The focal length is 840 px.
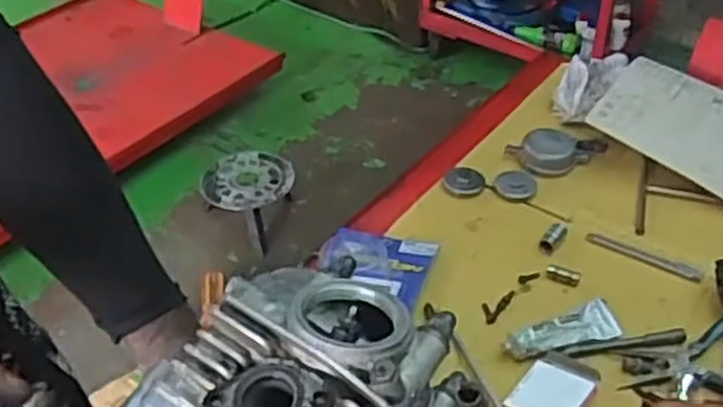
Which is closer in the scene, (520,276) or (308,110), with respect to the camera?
(520,276)

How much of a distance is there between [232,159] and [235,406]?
172.2cm

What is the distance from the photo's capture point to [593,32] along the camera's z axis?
239.1 cm

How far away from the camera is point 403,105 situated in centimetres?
250.5

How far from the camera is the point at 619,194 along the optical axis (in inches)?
42.06

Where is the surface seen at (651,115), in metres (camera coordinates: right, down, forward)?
(0.387, -0.117, 1.103)

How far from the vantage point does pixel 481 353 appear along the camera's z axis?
874 millimetres

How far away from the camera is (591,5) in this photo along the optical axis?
2526mm

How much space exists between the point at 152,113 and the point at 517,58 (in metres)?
1.088

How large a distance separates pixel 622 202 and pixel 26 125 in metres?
0.728

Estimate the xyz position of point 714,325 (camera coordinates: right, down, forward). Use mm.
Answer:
(366, 127, 858)

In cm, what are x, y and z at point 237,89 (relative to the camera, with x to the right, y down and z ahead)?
(-35.5, -32.7, 240.2)

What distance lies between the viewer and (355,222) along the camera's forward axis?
3.465 feet

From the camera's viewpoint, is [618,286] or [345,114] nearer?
[618,286]

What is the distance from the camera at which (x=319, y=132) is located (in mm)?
2358

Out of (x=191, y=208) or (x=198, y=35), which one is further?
(x=198, y=35)

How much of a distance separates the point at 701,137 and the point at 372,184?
120.8 centimetres

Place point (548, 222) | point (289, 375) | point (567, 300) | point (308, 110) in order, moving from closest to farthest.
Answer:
1. point (289, 375)
2. point (567, 300)
3. point (548, 222)
4. point (308, 110)

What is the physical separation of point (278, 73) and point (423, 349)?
7.108 ft

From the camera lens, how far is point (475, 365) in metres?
0.861

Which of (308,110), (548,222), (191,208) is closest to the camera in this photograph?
(548,222)

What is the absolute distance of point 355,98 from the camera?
2.555 meters

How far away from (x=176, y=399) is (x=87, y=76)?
2136mm
